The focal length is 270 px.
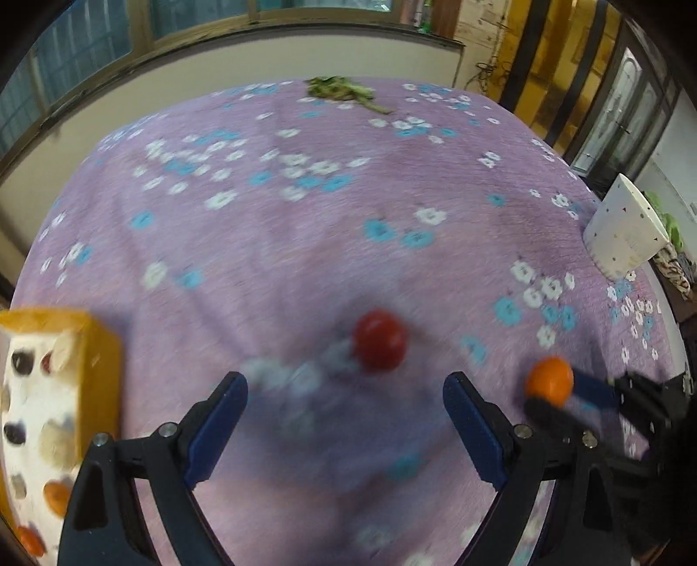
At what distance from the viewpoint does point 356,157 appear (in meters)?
0.24

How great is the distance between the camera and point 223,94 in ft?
1.11

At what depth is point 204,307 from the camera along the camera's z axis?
0.15 metres

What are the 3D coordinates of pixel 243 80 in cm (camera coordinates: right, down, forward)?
(-39.1, -85.5, 72.4)

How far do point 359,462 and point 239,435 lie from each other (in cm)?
6.5

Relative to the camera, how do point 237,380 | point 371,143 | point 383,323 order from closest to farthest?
point 237,380 → point 383,323 → point 371,143

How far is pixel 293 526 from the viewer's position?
3.97 inches

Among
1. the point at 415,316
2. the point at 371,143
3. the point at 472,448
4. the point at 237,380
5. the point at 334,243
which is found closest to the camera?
the point at 472,448

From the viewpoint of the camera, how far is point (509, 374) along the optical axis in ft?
0.48

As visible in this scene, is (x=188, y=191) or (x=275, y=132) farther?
(x=275, y=132)

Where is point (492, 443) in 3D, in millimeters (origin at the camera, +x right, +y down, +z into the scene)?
(46, 44, 64)

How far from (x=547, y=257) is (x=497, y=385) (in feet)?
0.48

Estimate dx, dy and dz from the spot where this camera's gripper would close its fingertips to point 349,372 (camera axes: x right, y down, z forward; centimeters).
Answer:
(0.3, 0.5, 1.2)

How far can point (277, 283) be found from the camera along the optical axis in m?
0.17

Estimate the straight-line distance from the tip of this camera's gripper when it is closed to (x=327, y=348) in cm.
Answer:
2.1

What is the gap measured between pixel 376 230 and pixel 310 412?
0.434 feet

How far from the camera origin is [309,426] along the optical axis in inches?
5.05

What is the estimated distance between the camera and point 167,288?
0.521 ft

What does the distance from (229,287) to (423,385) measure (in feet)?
0.44

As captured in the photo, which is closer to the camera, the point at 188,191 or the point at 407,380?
the point at 407,380

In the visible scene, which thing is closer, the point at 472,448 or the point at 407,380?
the point at 472,448

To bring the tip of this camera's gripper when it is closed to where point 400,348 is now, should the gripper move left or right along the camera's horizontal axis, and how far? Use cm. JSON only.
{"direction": "right", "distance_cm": 2.8}

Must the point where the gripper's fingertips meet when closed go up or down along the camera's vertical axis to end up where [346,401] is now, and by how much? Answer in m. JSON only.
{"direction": "down", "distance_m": 0.019}

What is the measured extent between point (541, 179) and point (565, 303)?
0.21m

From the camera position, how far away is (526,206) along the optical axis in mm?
232

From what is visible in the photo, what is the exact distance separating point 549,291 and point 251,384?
239mm

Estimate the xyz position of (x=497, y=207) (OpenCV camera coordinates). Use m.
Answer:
(0.152, -0.091, 0.223)
